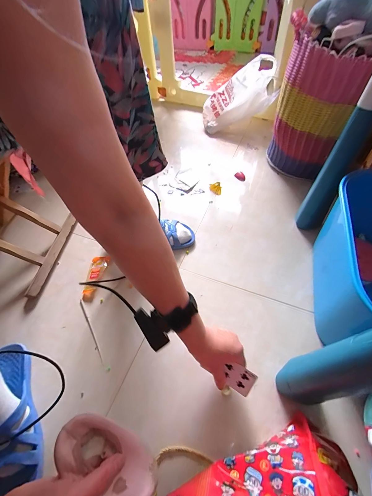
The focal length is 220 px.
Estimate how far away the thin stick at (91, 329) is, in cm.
50.5
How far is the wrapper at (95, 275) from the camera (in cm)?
57.7
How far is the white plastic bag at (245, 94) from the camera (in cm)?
94.0
